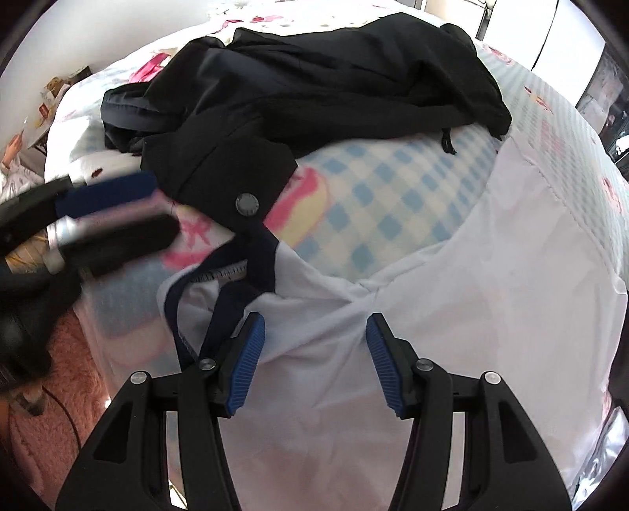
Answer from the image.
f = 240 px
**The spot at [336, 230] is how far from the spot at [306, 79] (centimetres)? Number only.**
18.0

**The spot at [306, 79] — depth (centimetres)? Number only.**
20.5

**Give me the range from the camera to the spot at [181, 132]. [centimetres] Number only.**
14.9

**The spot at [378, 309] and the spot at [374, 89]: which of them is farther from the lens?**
spot at [374, 89]

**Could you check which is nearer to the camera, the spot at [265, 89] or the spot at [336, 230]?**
spot at [336, 230]

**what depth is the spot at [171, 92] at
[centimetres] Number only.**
16.9

